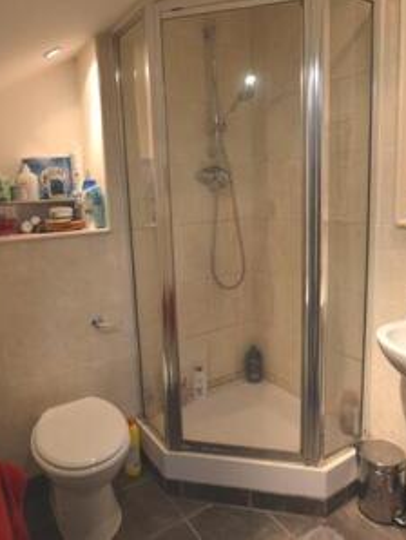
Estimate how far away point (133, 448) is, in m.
1.698
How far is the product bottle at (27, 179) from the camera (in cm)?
152.4
